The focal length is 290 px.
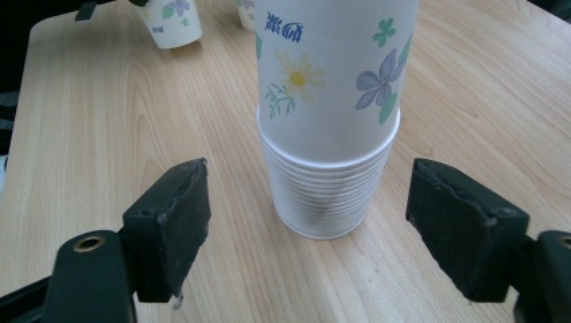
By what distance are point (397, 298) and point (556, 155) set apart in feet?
0.592

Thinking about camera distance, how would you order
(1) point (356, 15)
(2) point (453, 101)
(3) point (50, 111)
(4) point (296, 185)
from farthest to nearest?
(3) point (50, 111) > (2) point (453, 101) > (4) point (296, 185) > (1) point (356, 15)

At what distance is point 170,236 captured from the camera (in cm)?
6.8

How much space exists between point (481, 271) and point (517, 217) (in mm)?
15

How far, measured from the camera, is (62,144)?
276mm

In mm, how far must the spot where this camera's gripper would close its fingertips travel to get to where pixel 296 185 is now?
40

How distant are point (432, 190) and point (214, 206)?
0.178 m

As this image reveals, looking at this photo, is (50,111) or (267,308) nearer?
(267,308)

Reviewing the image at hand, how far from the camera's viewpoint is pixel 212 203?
0.758 ft

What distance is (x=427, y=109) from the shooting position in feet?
0.888

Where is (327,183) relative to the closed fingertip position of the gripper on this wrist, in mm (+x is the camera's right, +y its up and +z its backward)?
(12, -4, -30)

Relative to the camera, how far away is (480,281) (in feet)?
0.222

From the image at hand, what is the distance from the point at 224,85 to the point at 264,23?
22.0 cm

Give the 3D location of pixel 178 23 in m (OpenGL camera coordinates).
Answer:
(-0.111, 0.144, -0.303)

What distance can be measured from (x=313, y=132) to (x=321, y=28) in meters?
0.042

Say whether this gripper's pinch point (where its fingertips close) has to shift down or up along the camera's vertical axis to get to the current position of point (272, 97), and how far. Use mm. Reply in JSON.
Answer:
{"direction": "up", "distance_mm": 32}

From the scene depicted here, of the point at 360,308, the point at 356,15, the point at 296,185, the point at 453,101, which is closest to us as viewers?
the point at 356,15

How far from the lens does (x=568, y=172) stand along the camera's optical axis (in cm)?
22.5

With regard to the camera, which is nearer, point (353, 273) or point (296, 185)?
point (296, 185)

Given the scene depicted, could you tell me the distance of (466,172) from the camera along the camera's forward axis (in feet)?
0.758

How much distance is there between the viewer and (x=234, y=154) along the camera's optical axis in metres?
0.256

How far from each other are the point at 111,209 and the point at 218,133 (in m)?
0.108

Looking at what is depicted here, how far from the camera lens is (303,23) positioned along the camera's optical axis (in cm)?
8.9

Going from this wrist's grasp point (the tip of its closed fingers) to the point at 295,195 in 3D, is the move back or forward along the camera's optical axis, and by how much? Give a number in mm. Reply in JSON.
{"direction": "forward", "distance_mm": 50}

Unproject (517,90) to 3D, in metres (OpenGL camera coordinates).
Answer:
(0.222, 0.067, -0.276)

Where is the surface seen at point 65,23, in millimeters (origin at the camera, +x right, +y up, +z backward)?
(-300, 188, -397)
